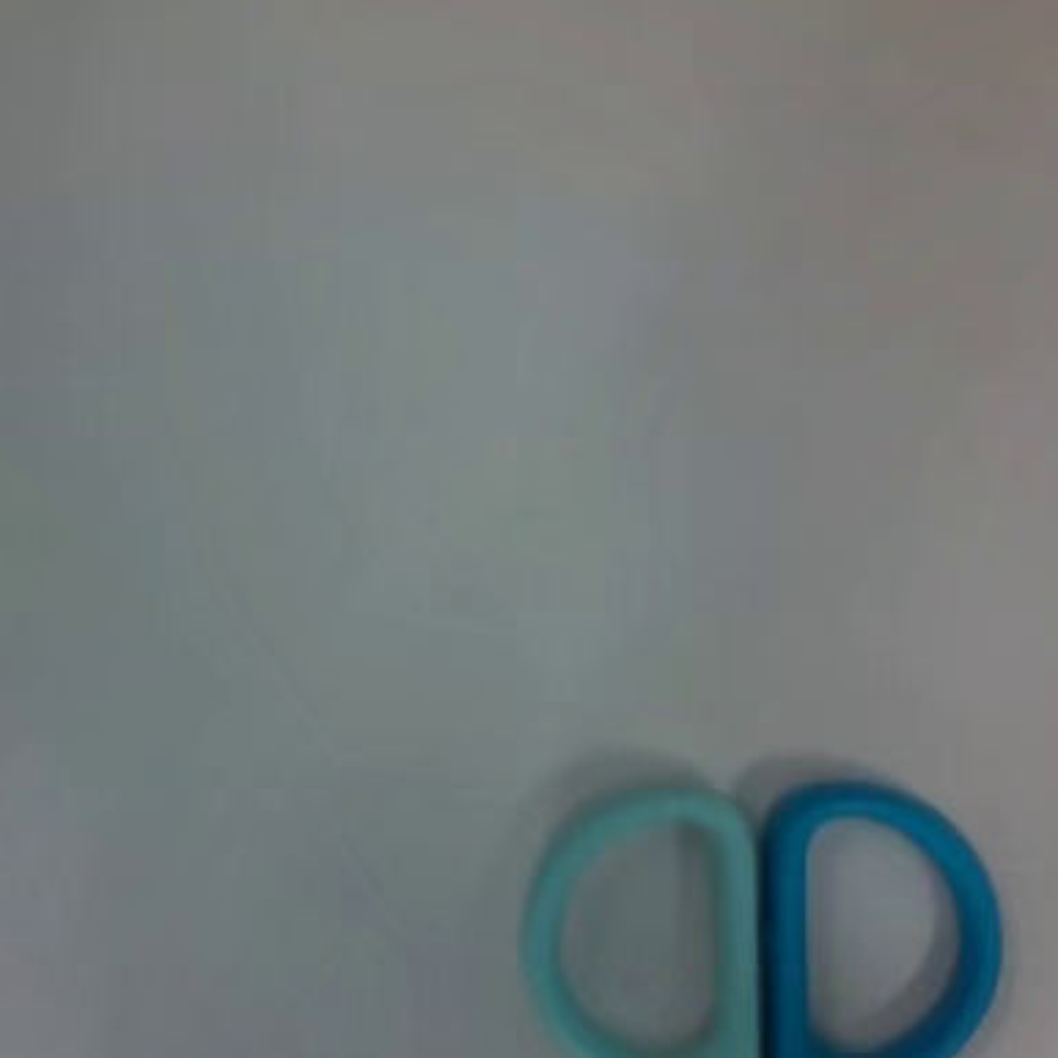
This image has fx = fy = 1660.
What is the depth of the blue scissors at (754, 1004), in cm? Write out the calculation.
True span ≈ 5.0 cm
Opposite edges: (537, 1004), (987, 1004)
Apparent span = 987 - 537 = 450 px
Distance = focal length * true span / apparent span = 1660 * 5.0 / 450 = 18.4 cm
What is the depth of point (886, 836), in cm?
19.1
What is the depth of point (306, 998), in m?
0.194
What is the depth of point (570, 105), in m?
0.195
